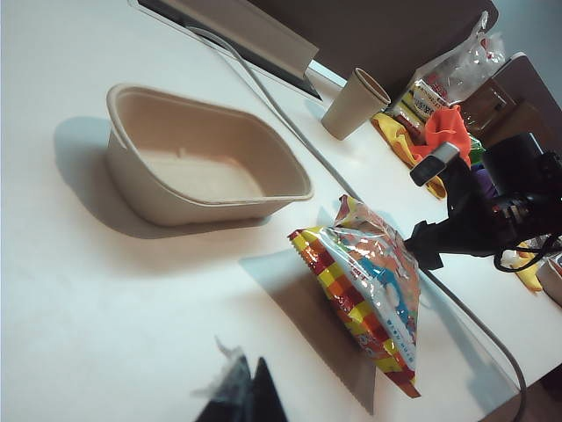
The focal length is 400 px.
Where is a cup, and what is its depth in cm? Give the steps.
Position in the image: (362, 98)
Edges: (328, 130), (376, 82)
Size in the image = sqrt((376 - 328)**2 + (130 - 82)**2) = 68 px
Actual size ~ 11.6 cm
Distance = focal length * actual size / size in the image = 400 * 11.6 / 68 = 68.2 cm
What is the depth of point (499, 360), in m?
0.518
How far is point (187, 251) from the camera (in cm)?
28.7
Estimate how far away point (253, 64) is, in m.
0.654
